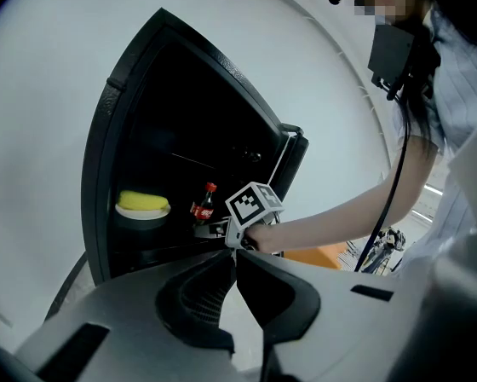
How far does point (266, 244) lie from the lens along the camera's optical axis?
24.1 cm

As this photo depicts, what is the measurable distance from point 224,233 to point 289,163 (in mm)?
239

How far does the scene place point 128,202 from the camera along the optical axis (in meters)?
0.291

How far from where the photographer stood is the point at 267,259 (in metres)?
0.089

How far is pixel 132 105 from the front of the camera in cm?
11.0

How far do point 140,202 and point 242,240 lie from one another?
310 mm

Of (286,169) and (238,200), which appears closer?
(238,200)

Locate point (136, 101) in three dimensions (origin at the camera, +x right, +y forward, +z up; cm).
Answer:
(-13.3, 11.8, 11.6)

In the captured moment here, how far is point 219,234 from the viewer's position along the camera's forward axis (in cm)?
25.5

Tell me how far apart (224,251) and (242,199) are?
0.436 ft

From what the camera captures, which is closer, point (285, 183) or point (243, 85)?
point (243, 85)

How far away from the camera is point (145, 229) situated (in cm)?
30.8

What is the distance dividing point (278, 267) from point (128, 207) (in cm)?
39.2

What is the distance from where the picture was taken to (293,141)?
31.4 cm

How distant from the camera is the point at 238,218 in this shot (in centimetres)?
22.2

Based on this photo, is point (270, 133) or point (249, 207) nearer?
point (249, 207)

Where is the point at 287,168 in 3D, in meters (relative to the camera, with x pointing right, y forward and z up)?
(0.131, 0.328, 0.060)
